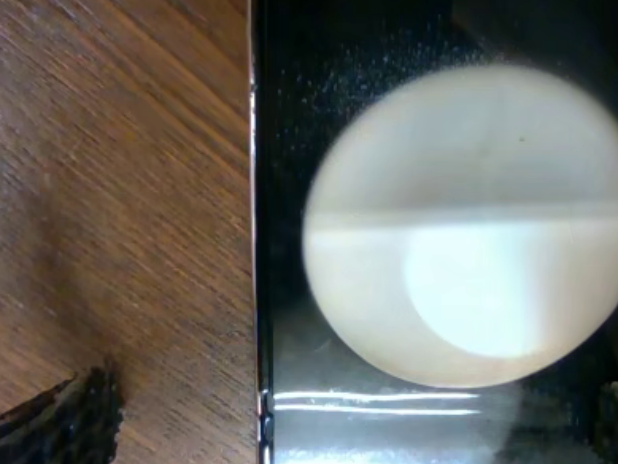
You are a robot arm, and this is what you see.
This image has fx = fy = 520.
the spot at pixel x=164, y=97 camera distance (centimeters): 8.7
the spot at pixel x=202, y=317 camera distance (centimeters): 10.1
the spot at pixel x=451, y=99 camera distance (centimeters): 7.6
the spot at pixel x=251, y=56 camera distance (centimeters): 8.3
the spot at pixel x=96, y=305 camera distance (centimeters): 10.1
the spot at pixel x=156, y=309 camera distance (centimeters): 10.1
